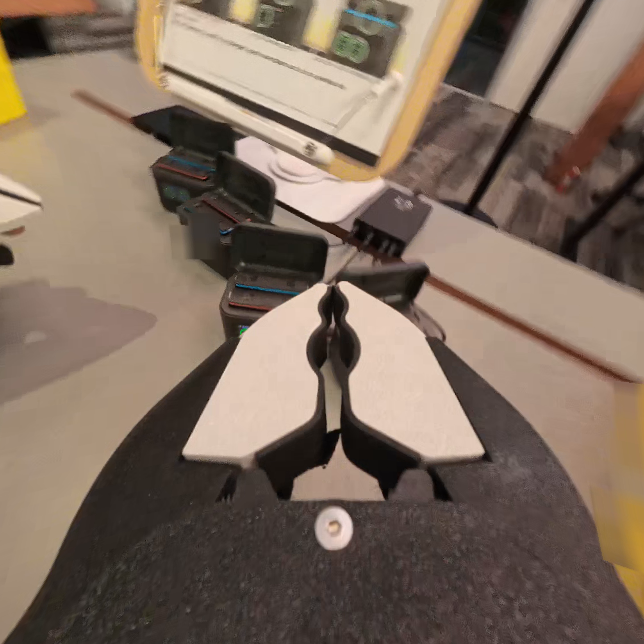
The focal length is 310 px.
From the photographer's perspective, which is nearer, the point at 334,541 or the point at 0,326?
the point at 334,541

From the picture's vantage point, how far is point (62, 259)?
309 millimetres

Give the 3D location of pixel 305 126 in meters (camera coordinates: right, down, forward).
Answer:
(-0.015, -0.188, 0.292)

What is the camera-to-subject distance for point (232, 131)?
328 millimetres

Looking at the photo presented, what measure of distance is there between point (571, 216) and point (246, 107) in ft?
7.470

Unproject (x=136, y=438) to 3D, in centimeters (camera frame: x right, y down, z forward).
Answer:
(-3.9, 2.4, 7.0)

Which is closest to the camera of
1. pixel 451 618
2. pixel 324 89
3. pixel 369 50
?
pixel 451 618

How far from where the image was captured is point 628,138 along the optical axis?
2.839 meters

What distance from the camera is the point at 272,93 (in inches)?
11.66

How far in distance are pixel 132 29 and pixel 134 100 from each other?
3526 millimetres

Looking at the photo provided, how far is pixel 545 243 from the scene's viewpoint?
1626 mm

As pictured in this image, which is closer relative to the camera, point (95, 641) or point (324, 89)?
point (95, 641)

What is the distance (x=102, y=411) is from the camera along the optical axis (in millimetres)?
233

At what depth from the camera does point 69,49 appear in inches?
90.27

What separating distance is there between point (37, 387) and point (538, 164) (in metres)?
3.006

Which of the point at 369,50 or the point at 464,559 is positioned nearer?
the point at 464,559

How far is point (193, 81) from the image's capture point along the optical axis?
32.9cm

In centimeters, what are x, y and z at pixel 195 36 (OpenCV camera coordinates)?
(-12.9, -29.4, 31.4)

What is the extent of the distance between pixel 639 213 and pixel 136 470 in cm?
296.5

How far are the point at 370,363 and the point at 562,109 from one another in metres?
4.036

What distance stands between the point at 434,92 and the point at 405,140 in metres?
0.040

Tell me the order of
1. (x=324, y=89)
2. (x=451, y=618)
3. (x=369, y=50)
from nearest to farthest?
(x=451, y=618)
(x=369, y=50)
(x=324, y=89)

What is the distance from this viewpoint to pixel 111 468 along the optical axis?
0.065m
